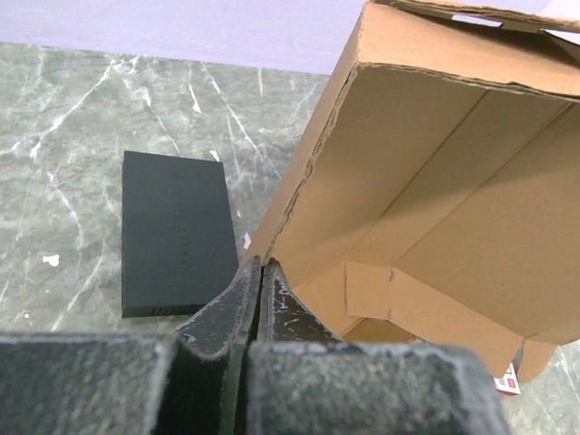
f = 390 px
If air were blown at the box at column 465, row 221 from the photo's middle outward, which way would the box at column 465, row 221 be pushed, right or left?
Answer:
right
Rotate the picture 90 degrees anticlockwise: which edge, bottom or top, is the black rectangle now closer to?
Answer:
bottom
